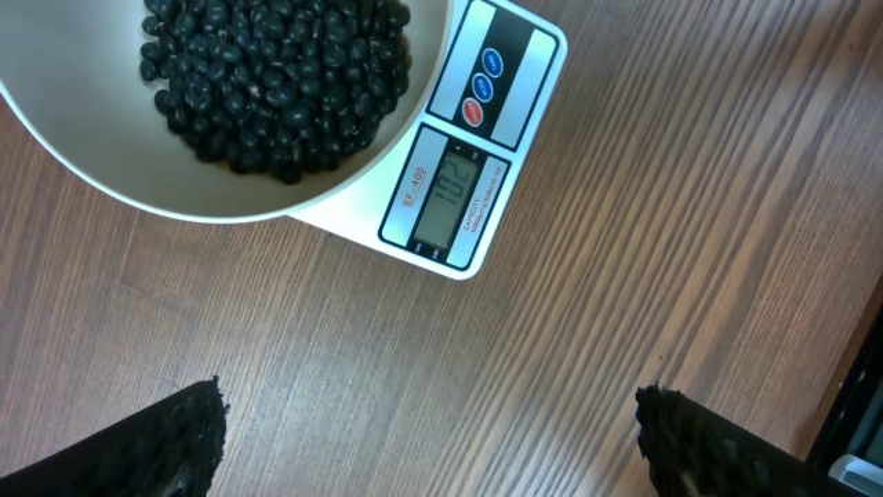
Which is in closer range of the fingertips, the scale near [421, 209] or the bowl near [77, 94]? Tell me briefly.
The answer is the scale.

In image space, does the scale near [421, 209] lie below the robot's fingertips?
No.

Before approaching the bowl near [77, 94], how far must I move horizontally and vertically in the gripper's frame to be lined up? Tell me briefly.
Go 0.148 m left and 0.050 m up.

